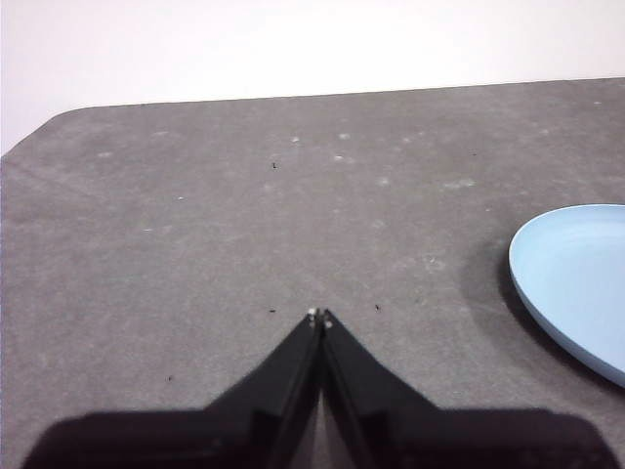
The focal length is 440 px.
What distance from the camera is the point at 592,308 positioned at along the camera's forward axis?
29.7cm

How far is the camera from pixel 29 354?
277 mm

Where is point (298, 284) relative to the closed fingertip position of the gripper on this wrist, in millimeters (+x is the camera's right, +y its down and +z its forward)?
(-16, 10, 196)

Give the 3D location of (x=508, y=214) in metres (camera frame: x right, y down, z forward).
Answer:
(0.172, -0.019, 0.408)

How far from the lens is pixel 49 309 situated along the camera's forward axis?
1.024 ft

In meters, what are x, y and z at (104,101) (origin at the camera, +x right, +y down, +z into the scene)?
(-0.349, -0.217, 0.721)

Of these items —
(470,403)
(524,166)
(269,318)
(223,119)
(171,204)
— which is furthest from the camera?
(223,119)

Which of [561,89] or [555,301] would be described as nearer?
[555,301]

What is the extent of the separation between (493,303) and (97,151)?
493 millimetres

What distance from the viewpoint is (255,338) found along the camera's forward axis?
284 millimetres

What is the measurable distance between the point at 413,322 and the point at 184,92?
59.4cm

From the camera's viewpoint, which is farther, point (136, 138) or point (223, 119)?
point (223, 119)

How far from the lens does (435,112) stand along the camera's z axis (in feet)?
2.13

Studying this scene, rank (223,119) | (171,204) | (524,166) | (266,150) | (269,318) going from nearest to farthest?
1. (269,318)
2. (171,204)
3. (524,166)
4. (266,150)
5. (223,119)

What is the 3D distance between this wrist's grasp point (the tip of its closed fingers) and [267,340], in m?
0.16

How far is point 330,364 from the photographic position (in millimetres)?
99

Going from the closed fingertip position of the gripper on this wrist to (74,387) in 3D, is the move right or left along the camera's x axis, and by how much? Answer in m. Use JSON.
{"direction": "left", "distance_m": 0.140}

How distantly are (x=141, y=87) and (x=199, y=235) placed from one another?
0.44m

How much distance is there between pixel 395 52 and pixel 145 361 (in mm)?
630

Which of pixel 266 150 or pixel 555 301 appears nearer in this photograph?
pixel 555 301

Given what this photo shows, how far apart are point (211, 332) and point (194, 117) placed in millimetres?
458

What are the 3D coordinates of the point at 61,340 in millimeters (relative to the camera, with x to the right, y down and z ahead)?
(-166, 68, 286)

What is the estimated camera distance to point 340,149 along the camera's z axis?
0.55 metres

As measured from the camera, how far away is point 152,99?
0.73 meters

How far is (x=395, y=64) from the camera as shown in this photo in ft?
2.41

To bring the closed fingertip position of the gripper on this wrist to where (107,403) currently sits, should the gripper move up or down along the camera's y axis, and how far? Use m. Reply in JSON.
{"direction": "down", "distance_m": 0.066}

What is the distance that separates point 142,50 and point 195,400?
61.6cm
